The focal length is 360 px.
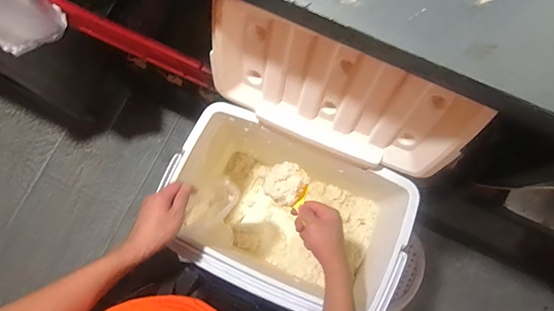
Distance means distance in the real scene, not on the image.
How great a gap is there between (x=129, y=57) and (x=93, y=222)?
2.410 ft

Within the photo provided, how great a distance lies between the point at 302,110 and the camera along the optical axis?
66.3cm

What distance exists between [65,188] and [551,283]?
211.2cm

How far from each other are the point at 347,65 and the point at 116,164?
1.367 m

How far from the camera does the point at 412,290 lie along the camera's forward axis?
99.8cm

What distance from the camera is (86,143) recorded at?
5.400 ft

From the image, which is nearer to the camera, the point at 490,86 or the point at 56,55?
the point at 490,86

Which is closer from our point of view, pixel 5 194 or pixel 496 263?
pixel 496 263

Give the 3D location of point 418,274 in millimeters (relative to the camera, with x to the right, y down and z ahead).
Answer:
(394, 331, 999)

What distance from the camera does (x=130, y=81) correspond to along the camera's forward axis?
1590mm

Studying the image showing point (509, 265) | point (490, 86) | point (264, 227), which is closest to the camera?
point (490, 86)

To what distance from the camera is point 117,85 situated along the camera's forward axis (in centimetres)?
160.0

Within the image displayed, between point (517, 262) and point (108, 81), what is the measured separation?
6.208ft

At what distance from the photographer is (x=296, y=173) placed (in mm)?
663

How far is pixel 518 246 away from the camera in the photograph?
144.7cm

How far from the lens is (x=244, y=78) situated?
2.198 ft

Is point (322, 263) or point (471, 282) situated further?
point (471, 282)

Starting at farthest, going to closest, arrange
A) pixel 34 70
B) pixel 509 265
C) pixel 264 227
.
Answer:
1. pixel 34 70
2. pixel 509 265
3. pixel 264 227

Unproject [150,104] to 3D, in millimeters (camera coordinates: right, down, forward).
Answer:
(-557, -224, 1589)

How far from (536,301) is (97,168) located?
1960 millimetres

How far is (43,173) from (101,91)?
1.528 feet

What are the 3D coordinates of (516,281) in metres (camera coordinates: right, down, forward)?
(0.980, 0.516, 1.472)

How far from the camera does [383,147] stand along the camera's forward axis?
2.160ft
